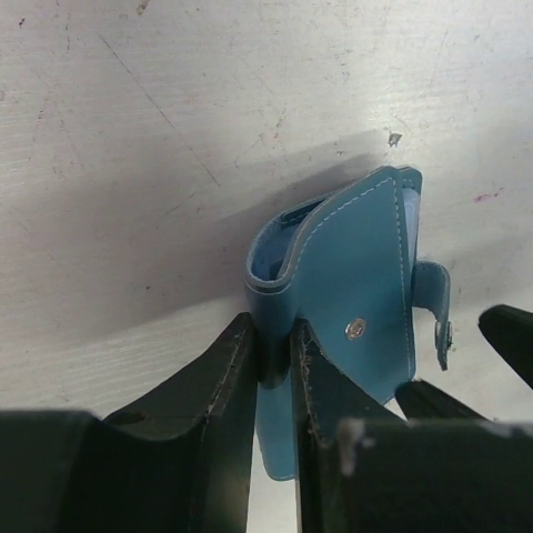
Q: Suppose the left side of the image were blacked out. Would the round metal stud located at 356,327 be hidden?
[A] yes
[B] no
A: B
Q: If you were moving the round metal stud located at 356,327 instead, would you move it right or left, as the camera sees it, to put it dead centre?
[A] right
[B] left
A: B
